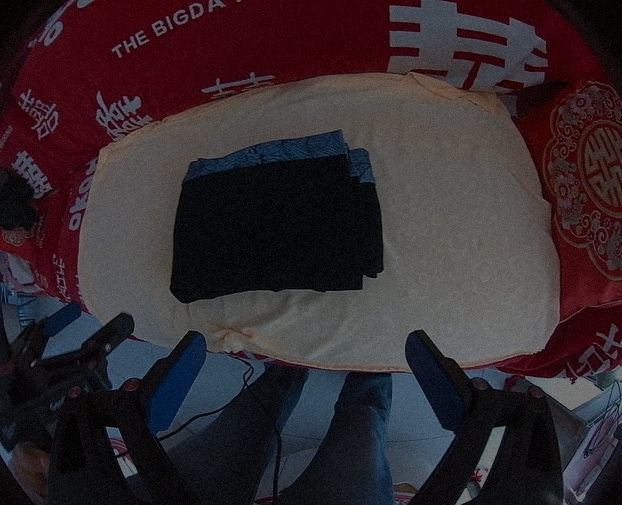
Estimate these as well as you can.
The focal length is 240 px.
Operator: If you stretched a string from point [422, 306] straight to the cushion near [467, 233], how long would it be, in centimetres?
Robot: 12.4 centimeters
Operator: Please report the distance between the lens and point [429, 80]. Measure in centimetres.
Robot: 29.7 centimeters
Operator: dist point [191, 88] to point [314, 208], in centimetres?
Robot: 38.3 centimeters
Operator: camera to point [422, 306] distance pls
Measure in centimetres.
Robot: 29.6 centimeters
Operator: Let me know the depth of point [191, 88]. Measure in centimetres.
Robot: 34.1 centimeters
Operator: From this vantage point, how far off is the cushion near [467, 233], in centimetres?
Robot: 28.3 centimeters
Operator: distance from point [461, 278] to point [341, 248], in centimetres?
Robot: 18.3 centimeters
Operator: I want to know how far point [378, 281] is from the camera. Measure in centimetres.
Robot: 30.7 centimeters
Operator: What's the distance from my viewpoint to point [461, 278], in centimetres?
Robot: 28.3 centimeters
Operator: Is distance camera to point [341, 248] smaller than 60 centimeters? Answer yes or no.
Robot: Yes
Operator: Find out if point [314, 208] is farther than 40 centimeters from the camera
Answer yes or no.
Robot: No
